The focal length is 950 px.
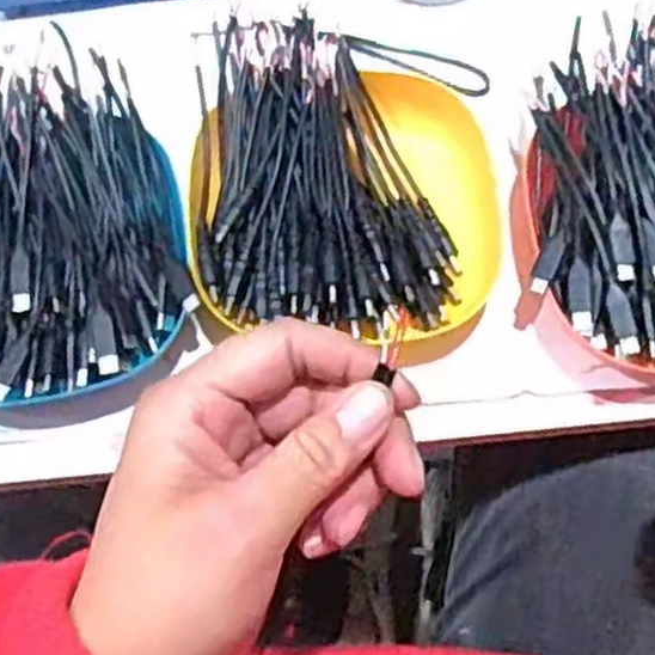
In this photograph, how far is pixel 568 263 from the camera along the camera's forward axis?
1.323ft

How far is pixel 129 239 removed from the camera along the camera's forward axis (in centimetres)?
41.9

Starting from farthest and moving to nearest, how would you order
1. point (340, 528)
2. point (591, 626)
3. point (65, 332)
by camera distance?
point (591, 626) > point (65, 332) > point (340, 528)

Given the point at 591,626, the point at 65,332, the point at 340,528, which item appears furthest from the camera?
the point at 591,626

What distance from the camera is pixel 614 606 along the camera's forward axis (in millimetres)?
445

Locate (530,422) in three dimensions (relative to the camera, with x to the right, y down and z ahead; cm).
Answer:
(8.7, 4.0, 41.9)

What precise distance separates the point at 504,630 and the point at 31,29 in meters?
0.362

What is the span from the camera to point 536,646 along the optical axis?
1.503 ft

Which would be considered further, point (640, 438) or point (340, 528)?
point (640, 438)

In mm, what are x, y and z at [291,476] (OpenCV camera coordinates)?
(-10, 42, 271)

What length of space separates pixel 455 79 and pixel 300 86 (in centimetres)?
9.3

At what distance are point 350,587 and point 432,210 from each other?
0.392 metres

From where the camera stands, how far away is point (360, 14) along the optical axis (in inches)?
19.50

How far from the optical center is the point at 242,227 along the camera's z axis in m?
0.413

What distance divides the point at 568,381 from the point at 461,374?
4.6cm

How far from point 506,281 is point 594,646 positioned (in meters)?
0.167

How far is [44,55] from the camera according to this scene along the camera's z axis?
0.427 metres

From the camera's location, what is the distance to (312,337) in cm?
28.9

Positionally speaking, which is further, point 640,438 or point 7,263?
point 640,438

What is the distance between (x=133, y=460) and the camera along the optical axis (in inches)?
10.89

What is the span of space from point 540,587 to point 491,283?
0.478 feet

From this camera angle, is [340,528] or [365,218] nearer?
[340,528]

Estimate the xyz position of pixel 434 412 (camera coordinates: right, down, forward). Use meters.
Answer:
(0.045, 0.036, 0.411)
